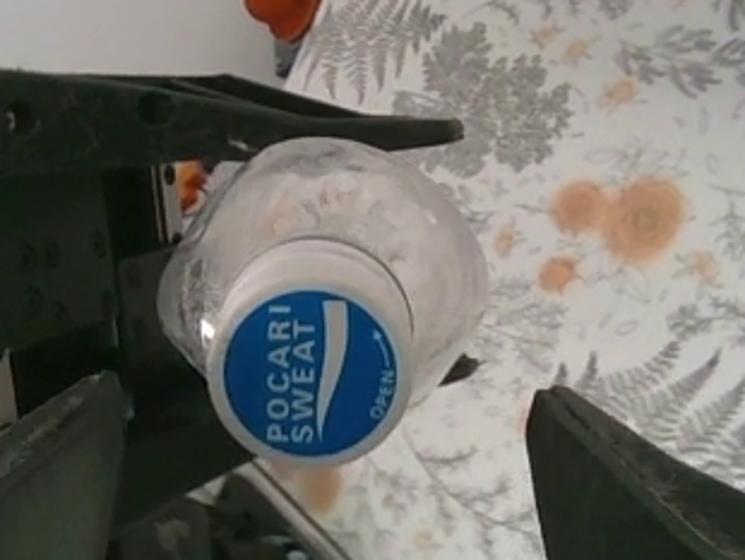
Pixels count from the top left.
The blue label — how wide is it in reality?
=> ~0.024 m
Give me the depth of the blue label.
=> ~0.131 m
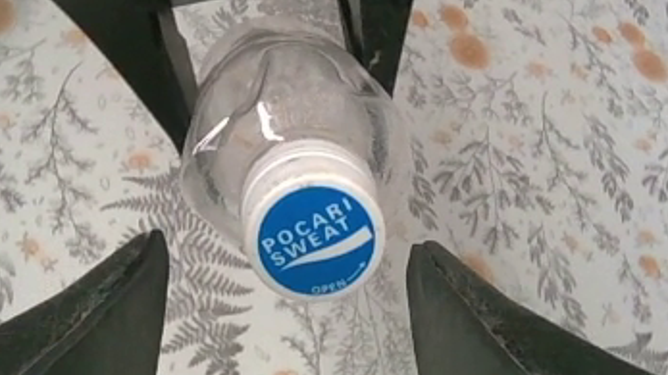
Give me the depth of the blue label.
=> ~0.153 m
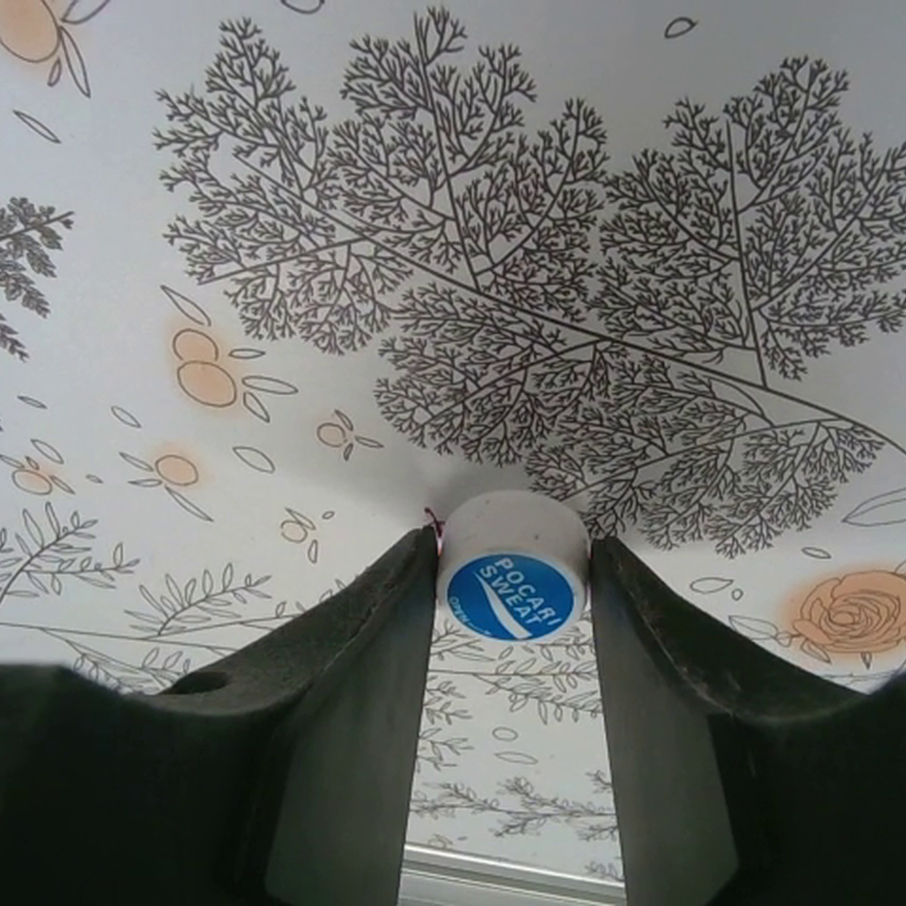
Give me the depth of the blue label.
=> ~0.139 m
